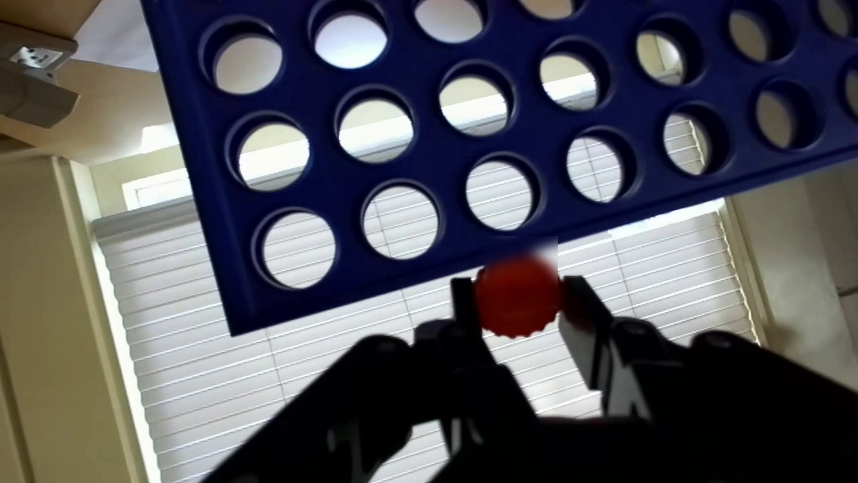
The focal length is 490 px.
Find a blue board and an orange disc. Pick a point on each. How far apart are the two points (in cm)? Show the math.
Blue board: at (195, 25), depth ≈ 15.4 cm
Orange disc: at (517, 287), depth ≈ 15.5 cm
Difference across the image ≈ 13.0 cm
Depth difference = 15.5 − 15.4 = 0.1 cm
Distance = √(difference across the image² + depth difference²) = √(13.0² + 0.1²) = 13.0 cm
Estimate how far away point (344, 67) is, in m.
0.171
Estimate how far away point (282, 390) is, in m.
0.667
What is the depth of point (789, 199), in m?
0.738
